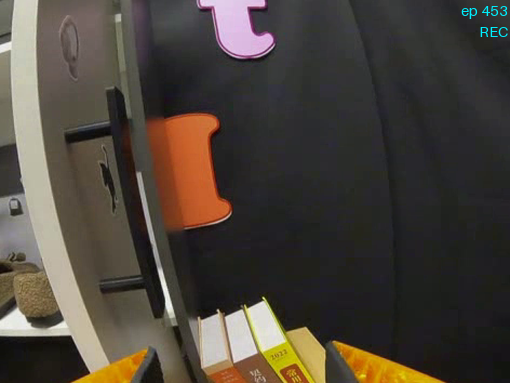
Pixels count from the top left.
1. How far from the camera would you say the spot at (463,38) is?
I'd estimate 68.0 cm.
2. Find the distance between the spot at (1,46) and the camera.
I'd estimate 38.9 cm.
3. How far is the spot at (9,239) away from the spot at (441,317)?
About 117.2 cm.
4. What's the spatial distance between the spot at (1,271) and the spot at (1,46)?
About 45.2 cm apart.
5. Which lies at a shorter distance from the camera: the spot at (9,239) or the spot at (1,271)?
That would be the spot at (1,271).
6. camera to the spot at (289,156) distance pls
Approximately 90.4 cm.
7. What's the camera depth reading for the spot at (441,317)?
I'd estimate 84.3 cm.
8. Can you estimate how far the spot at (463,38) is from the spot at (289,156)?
Around 59.8 cm.
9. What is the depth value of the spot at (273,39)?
The spot at (273,39) sits about 88.8 cm away.
